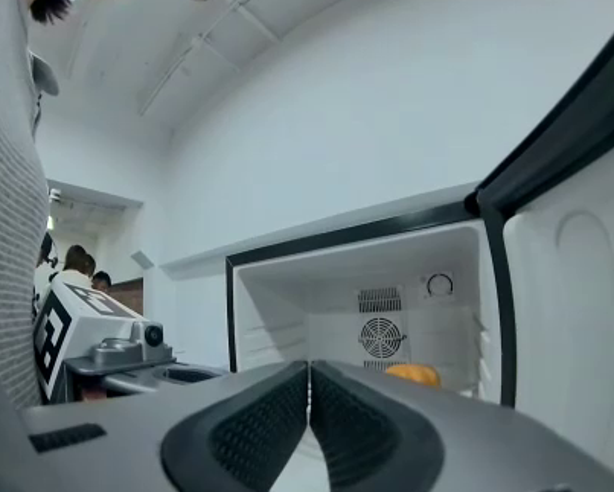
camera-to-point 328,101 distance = 4 ft
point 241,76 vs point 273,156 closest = Point 273,156
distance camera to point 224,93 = 6 ft
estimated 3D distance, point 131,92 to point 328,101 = 8 ft
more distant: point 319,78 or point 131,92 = Point 131,92
